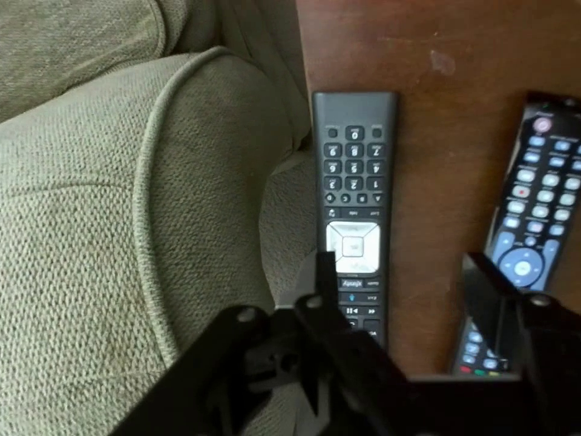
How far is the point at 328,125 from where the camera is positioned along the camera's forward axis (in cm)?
26.3

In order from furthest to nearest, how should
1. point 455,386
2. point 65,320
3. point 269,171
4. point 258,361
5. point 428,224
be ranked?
point 269,171, point 428,224, point 65,320, point 258,361, point 455,386

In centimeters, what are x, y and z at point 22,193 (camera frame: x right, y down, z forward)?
(-14.3, -1.3, 25.0)

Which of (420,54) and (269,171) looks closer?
(420,54)

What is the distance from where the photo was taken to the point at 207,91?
36.5 centimetres

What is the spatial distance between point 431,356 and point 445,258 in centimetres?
7.8

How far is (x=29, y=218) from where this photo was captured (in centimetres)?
23.7

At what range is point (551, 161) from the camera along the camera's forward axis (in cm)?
24.4

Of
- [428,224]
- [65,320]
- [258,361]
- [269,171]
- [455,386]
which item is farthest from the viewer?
[269,171]

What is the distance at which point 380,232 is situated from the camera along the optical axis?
273 millimetres

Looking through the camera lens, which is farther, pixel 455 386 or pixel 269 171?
pixel 269 171

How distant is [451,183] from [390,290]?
3.39 inches

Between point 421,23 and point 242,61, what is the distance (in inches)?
11.67

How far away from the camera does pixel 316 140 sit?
0.883ft

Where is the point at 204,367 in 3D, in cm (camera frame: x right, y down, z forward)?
(-1.9, 3.3, 9.9)

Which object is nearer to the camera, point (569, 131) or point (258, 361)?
point (258, 361)

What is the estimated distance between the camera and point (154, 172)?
26.4 cm

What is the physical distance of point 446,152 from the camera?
10.96 inches

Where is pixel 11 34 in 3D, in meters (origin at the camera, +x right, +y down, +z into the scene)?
(-0.265, -0.175, 0.445)

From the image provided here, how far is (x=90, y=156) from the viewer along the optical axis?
265mm

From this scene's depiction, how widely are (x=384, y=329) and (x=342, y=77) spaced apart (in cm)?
16.8

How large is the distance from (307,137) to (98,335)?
2.071 feet

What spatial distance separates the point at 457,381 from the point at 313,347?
33mm
